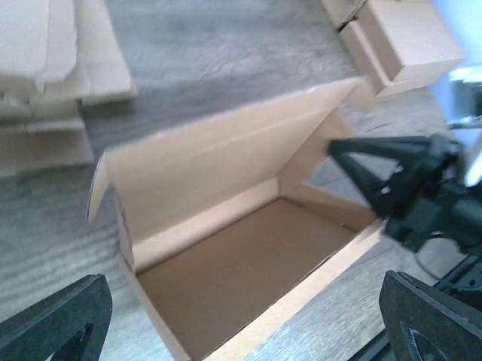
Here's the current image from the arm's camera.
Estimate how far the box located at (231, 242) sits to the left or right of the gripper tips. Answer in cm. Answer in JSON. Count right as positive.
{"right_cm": -1.3}
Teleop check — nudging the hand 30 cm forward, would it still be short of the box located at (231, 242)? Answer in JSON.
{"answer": false}
